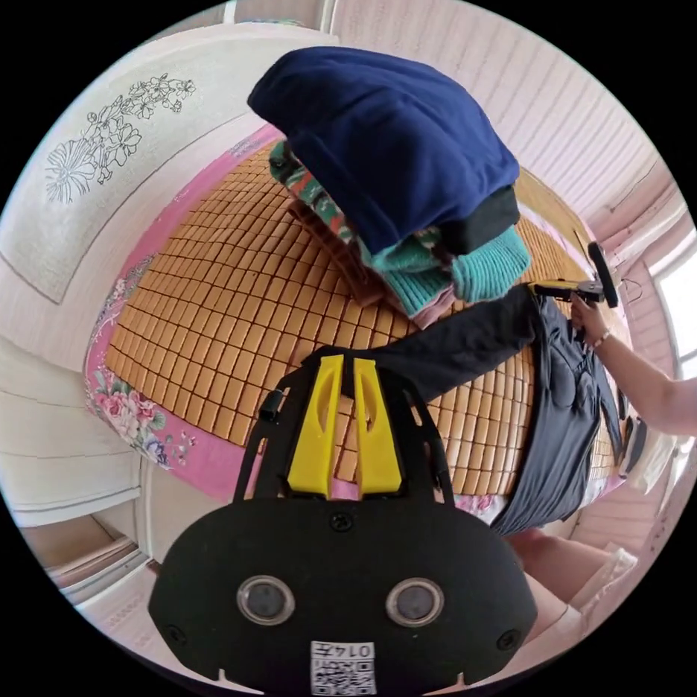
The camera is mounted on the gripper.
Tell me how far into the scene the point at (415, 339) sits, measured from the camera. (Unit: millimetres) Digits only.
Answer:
282
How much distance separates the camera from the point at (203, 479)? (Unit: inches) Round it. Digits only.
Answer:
8
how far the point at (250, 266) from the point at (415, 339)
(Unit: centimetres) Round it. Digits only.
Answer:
27
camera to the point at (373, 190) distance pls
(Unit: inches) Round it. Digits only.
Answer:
5
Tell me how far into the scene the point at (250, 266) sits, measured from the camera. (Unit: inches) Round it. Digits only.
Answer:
12
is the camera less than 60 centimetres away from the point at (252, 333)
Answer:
Yes.
